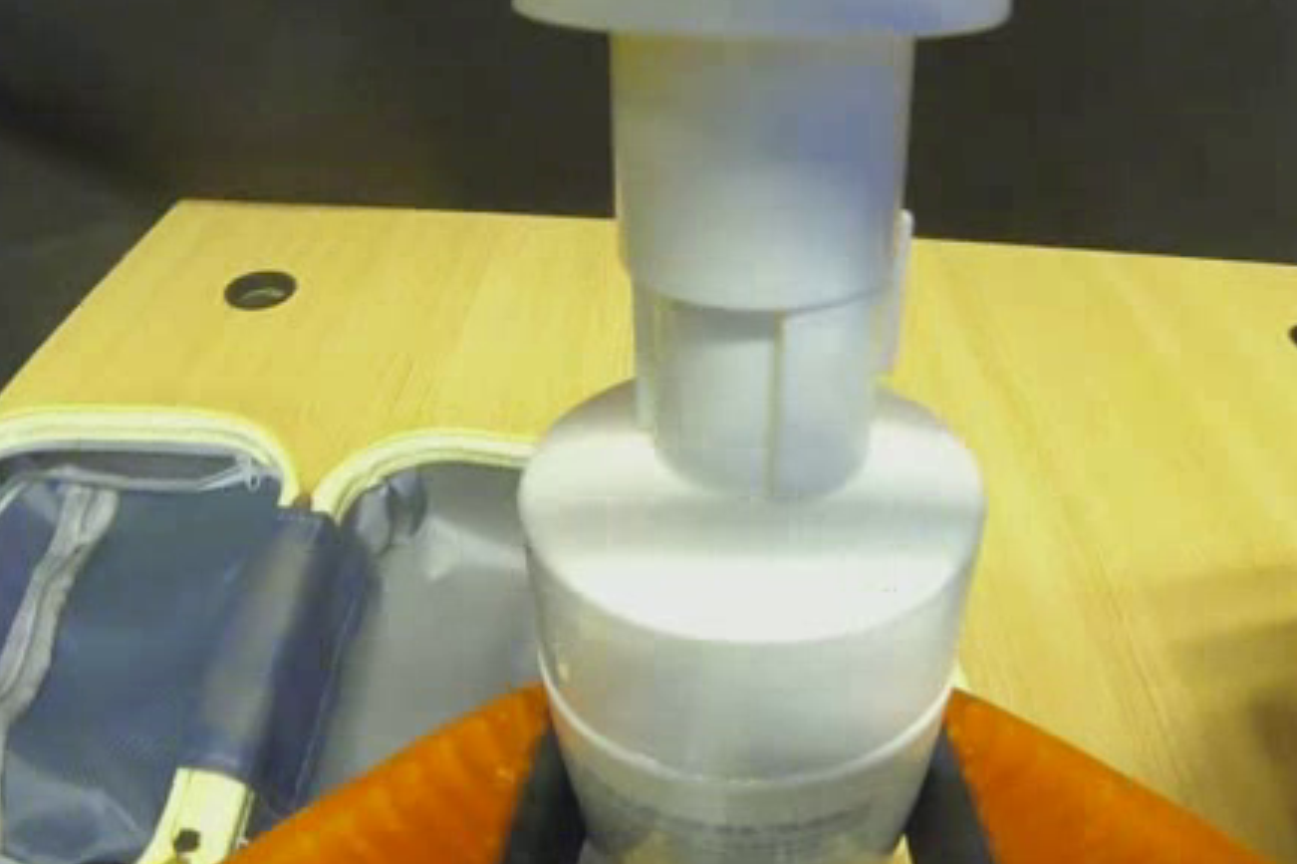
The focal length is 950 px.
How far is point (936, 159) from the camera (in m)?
0.772
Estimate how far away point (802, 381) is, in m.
0.083
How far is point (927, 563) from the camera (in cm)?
8.6
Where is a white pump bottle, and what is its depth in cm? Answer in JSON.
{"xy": [757, 500], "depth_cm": 8.9}
